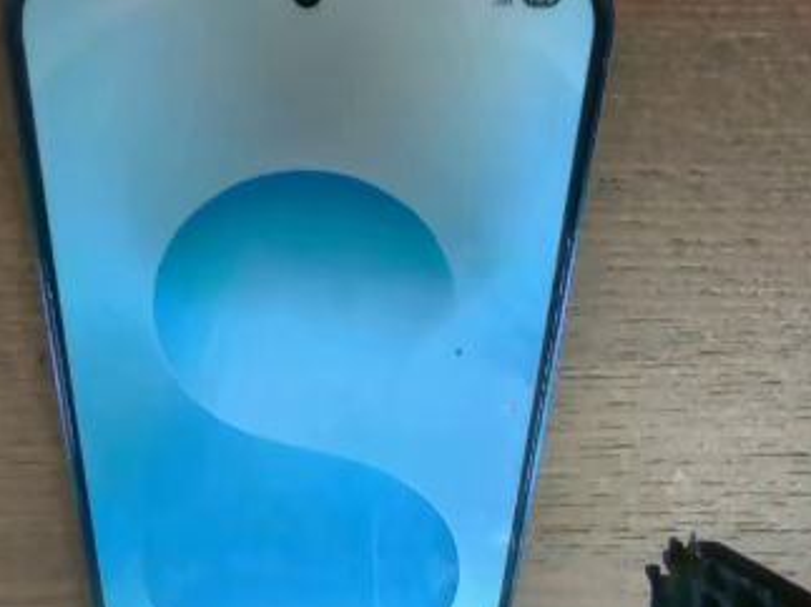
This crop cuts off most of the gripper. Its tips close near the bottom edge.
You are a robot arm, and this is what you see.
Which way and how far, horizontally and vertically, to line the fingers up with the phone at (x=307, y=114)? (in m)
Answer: right 0.002 metres, up 0.046 metres
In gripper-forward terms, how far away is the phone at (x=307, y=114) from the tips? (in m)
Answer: 0.034 metres
